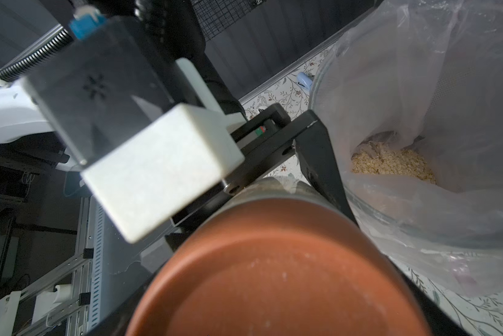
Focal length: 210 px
**Question:** How far to the left or right of where the gripper is pointing is the terracotta lid seen at <321, 289>, in m?
**Answer:** Right 0.010 meters.

